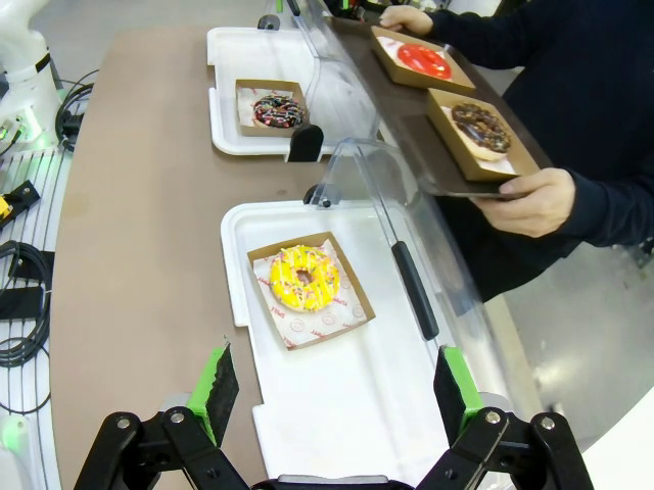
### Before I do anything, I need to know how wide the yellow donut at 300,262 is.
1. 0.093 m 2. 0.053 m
1. 0.093 m

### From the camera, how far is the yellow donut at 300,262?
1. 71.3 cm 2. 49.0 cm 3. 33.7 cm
2. 49.0 cm

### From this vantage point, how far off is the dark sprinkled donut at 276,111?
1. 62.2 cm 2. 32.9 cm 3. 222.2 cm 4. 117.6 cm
1. 62.2 cm

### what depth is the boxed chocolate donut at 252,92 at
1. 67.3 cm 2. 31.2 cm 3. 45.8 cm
1. 67.3 cm

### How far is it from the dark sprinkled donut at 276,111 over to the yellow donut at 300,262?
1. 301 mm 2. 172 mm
1. 301 mm

